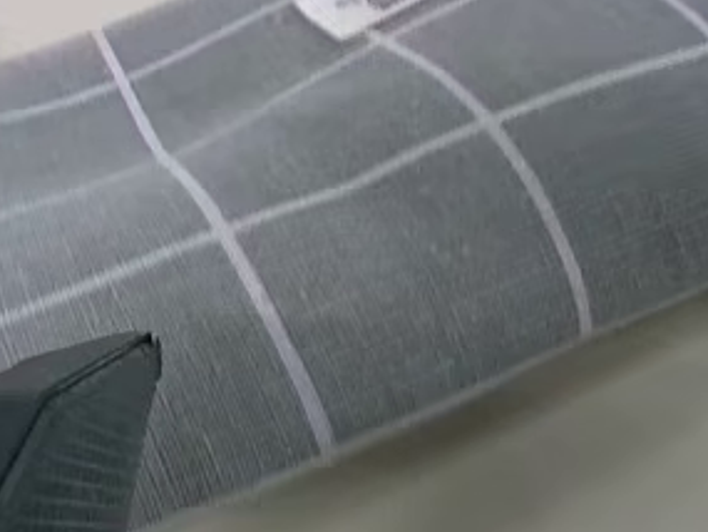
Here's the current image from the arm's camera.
how much farther is the spot at (48,167) compared to the spot at (363,341)
Measure in m.
Answer: 0.042 metres
What's the distance from my viewpoint to the spot at (199,500) (m)?
Answer: 0.126 metres
Work out how far the spot at (80,331) is from the camera's viewpoint. Measure in m.
Answer: 0.137 metres
what's the real distance the spot at (475,227) to the spot at (594,289)
Measure in m.
Answer: 0.019 metres
Estimate the camera's range to the spot at (475,227). Measure in m.
Answer: 0.139 metres
What is the Euclidean distance between the spot at (80,331) and the spot at (401,224) (m)?
Answer: 0.047 metres
